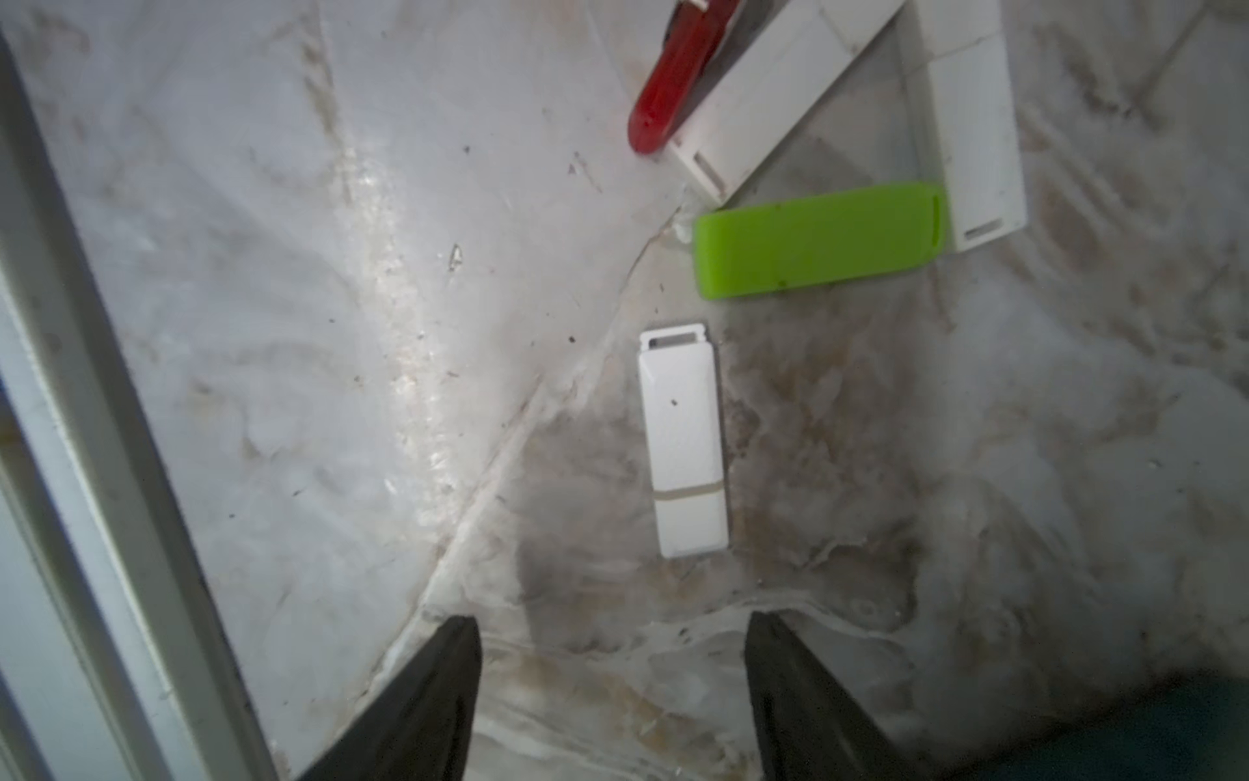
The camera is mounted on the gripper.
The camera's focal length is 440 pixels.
What's the white drive at [682, 446]'s width? In centimetres, please.
Answer: ~1.9 centimetres
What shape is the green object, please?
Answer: It is a long, narrow rectangle with slightly rounded corners.
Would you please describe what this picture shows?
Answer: Several small items that look like USB drives, in white, green and red, lie on a veined, marble-look surface, with two dark gripper fingers at the bottom edge.
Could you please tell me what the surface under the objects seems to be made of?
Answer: It seems to be made of marble or a marble-look material.
